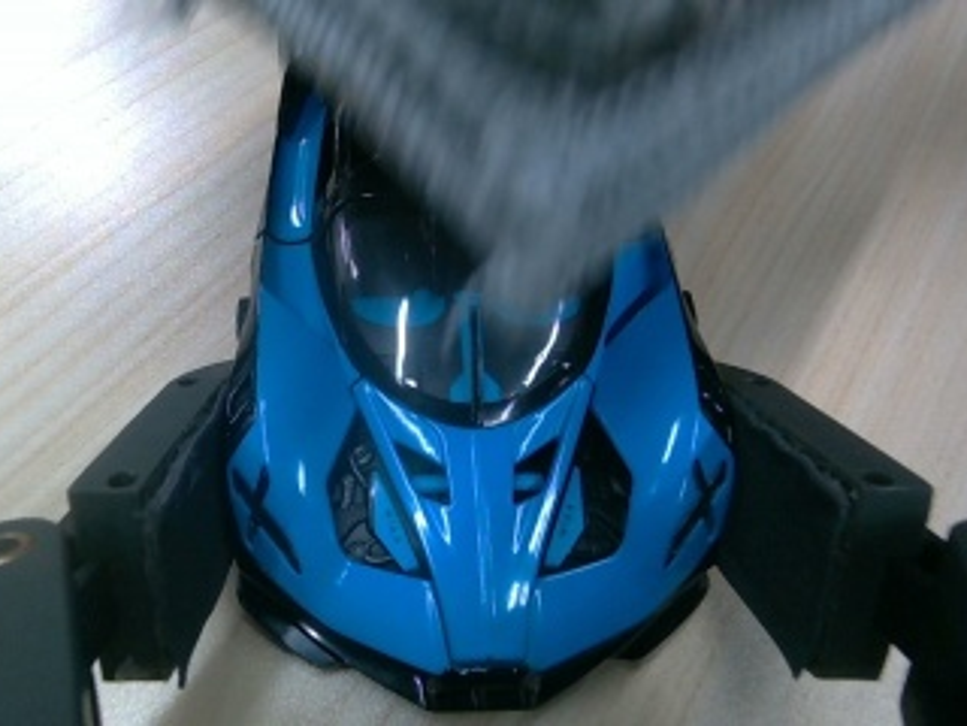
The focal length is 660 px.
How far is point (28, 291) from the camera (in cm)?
12.5
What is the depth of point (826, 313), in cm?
12.4
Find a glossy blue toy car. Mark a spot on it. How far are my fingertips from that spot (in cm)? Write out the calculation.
Where the fingertips would meet: at (458, 406), depth ≈ 11.4 cm
Glossy blue toy car: at (485, 464), depth ≈ 7.6 cm
Ahead = object depth − fingertip depth = 7.6 − 11.4 = -3.8 cm
Right of the fingertips ≈ 0.0 cm
Down from the fingertips ≈ 0.4 cm
Total distance = √(ahead² + right² + down²) = √((-3.8)² + 0.0² + 0.4²) = 3.8 cm
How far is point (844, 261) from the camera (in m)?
0.13
